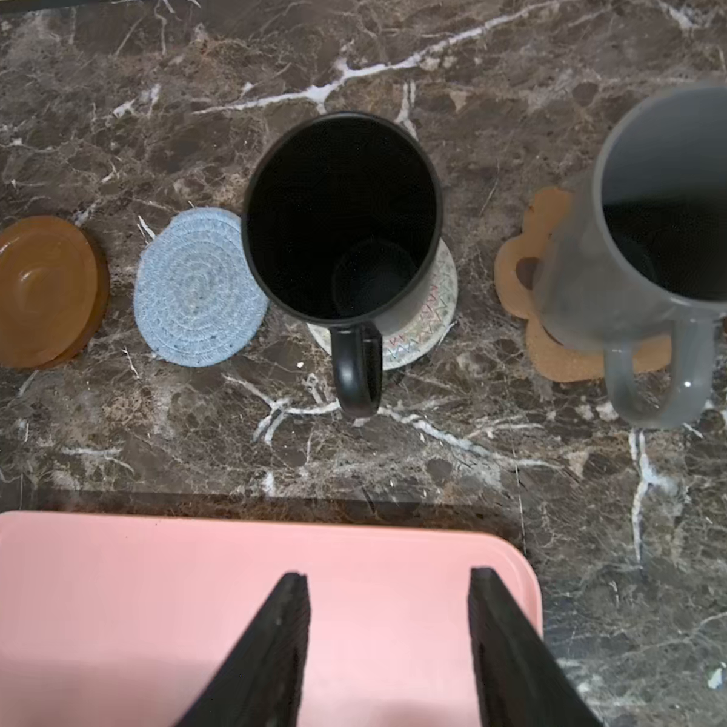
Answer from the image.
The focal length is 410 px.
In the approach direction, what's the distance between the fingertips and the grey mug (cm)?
Around 14.3 cm forward.
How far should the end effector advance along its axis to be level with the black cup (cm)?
Roughly 18.0 cm ahead of the tips.
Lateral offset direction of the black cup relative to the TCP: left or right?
Looks like left.
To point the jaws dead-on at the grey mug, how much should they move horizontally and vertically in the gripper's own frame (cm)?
15.4 cm to the right and 5.3 cm up should do it.
